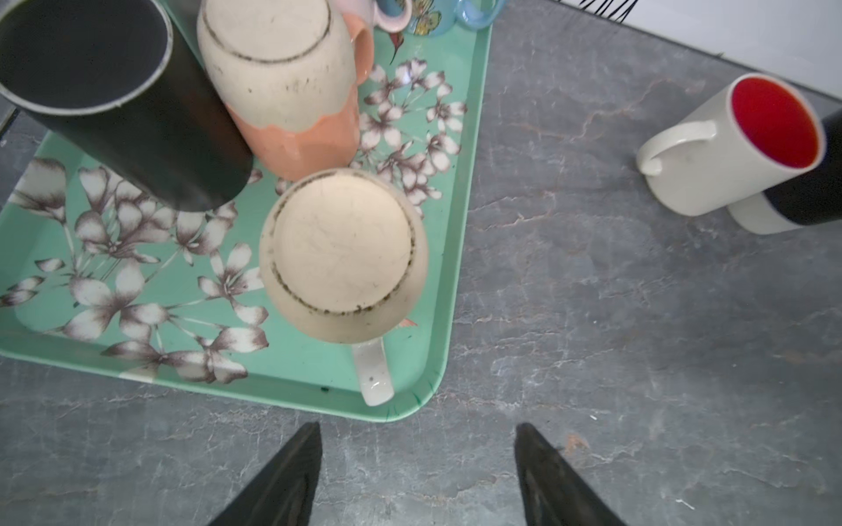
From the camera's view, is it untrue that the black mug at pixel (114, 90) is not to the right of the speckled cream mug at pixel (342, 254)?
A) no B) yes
A) no
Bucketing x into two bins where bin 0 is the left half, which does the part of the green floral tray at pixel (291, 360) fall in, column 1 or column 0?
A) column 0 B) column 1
A) column 0
